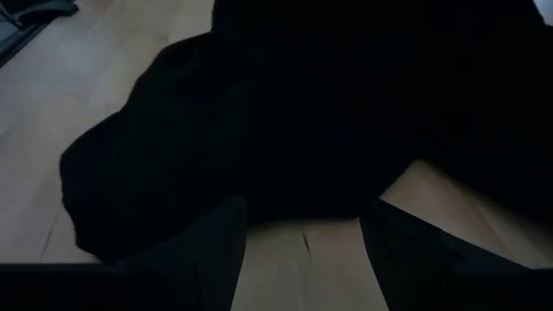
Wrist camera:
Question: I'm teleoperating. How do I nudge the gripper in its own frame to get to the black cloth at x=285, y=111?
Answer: 6 millimetres left / 23 millimetres up / 69 millimetres forward.

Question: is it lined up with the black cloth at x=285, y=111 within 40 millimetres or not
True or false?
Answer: True.

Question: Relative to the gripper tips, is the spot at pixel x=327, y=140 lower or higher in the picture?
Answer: Higher.

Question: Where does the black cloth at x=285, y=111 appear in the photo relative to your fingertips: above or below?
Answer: Above.

